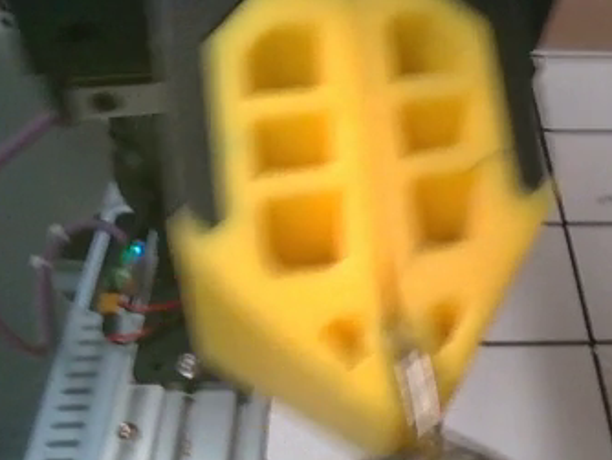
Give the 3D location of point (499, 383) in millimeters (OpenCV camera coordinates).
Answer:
(115, 92, 418)

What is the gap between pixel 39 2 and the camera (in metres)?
0.121

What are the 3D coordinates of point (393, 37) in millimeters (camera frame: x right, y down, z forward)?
(12, -27, 102)

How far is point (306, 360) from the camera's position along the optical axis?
3.49 inches

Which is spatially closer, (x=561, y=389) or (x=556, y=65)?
(x=561, y=389)

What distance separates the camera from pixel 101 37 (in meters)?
0.130

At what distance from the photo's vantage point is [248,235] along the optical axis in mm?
91

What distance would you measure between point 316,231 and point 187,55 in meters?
0.028

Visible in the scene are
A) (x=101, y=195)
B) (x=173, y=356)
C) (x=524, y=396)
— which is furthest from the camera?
(x=101, y=195)

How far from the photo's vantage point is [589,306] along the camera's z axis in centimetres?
45.0

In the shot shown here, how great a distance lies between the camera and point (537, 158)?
0.318ft

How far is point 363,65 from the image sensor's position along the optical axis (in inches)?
3.83

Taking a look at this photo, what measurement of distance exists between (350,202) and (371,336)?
0.017 metres

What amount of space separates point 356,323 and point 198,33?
0.140 ft

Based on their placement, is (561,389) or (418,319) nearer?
(418,319)

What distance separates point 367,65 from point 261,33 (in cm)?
1.4

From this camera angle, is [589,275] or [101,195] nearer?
[589,275]

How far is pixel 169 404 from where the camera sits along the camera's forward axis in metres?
0.426

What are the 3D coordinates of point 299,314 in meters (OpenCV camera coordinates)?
(-0.001, 0.010, 0.089)

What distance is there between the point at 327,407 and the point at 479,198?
3.4 centimetres

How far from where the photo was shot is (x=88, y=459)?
1.342ft

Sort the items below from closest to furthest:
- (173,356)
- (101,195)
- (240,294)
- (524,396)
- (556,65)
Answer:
(240,294), (524,396), (173,356), (101,195), (556,65)

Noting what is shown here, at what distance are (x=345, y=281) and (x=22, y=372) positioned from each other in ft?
1.330
